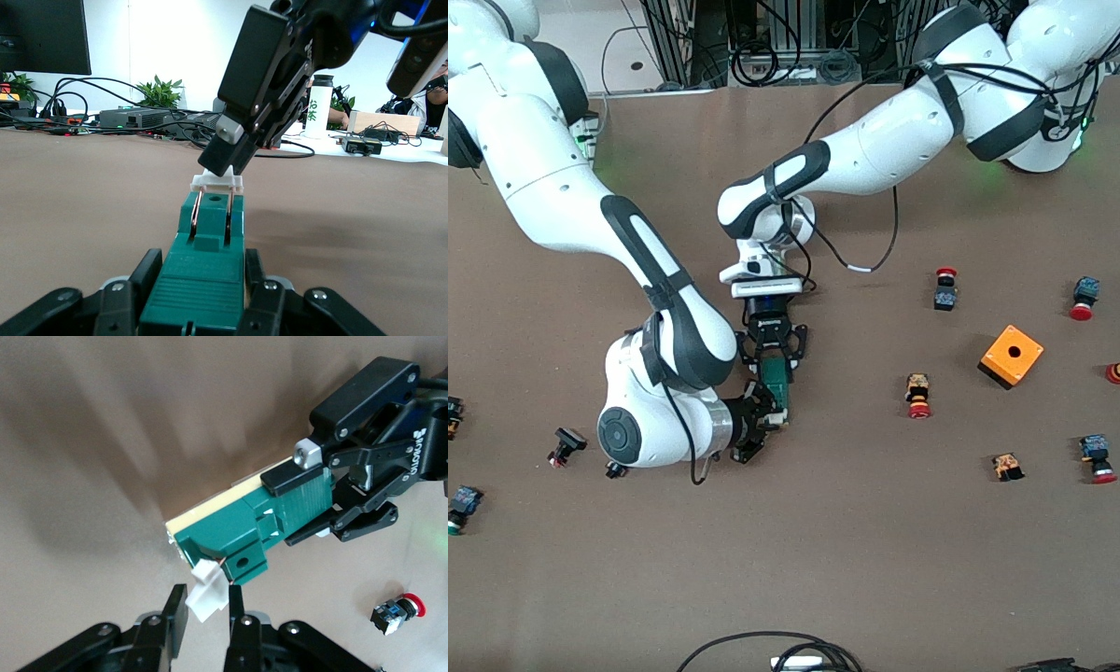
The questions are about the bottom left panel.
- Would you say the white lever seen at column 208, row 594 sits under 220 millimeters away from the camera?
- Yes.
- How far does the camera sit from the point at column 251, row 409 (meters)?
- Roughly 0.175 meters.
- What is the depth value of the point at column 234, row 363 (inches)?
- Close to 6.2 inches.
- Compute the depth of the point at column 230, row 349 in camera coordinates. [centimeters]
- 15.2 centimeters from the camera.
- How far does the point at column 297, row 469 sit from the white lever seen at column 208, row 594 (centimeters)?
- Approximately 9.6 centimeters.
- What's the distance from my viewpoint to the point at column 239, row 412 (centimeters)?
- It's roughly 17.3 centimeters from the lens.
